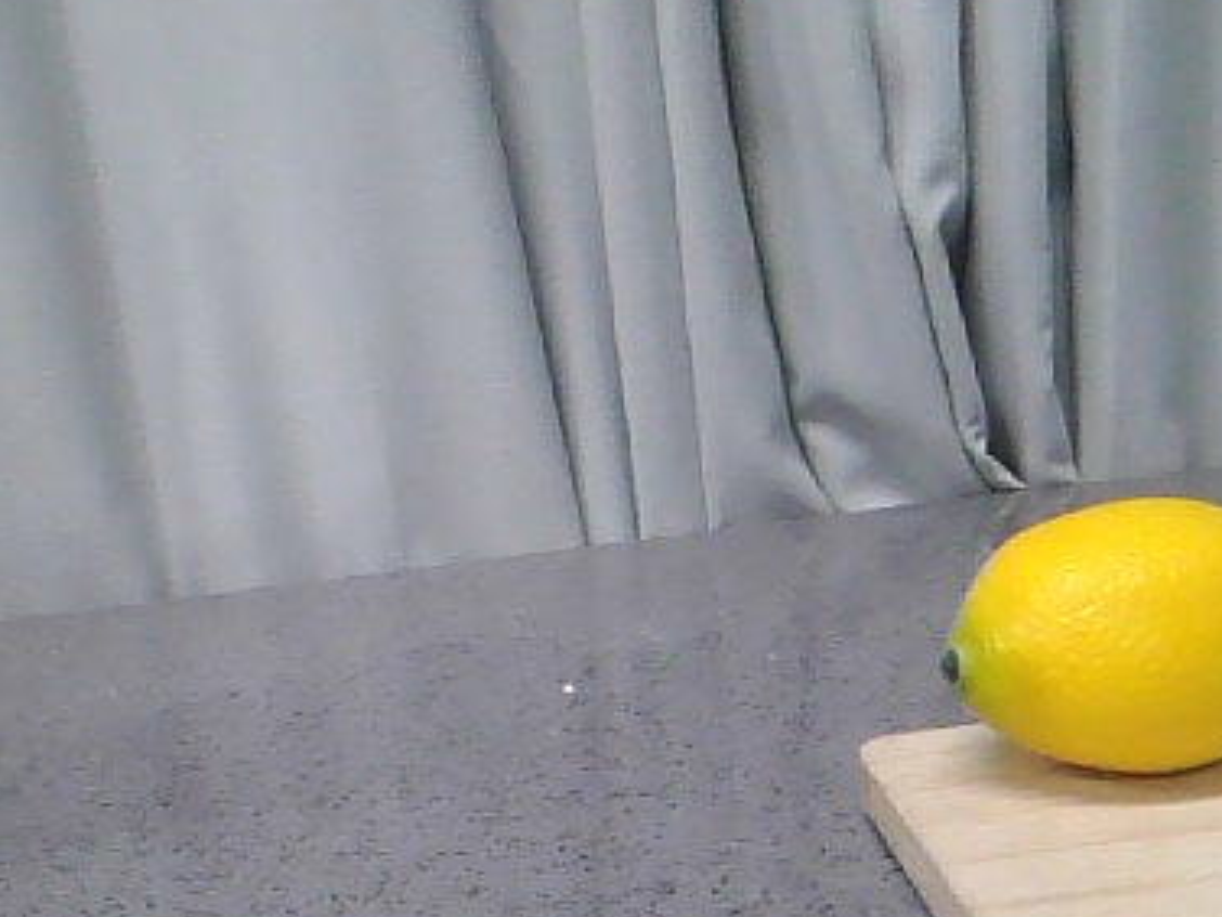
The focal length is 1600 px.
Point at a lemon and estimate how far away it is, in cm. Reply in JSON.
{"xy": [1142, 635], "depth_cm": 35.6}
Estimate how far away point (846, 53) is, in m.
0.683
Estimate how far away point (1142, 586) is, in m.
0.359
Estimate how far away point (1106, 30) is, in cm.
70.0
